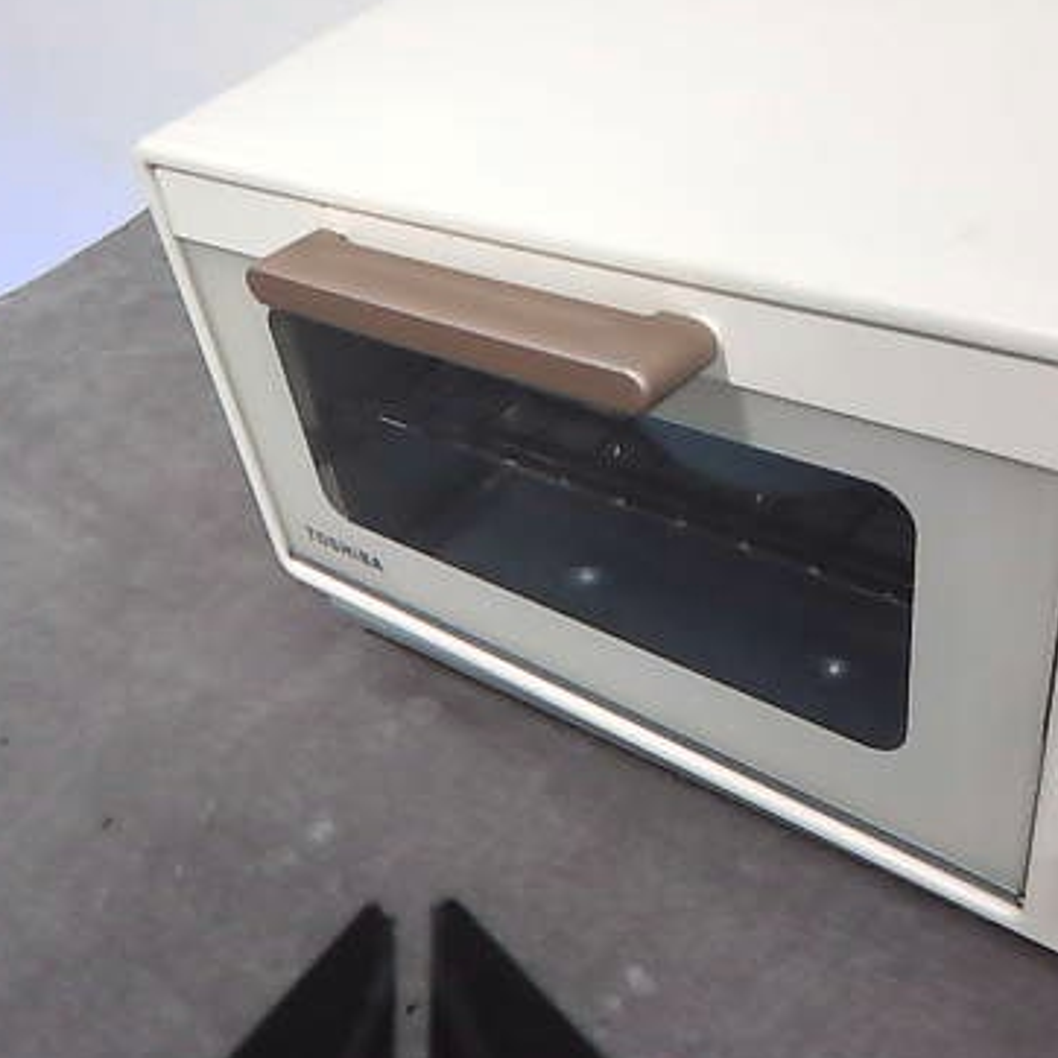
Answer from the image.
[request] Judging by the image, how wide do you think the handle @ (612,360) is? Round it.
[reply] 2 centimetres
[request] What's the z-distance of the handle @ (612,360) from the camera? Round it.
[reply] 28 centimetres
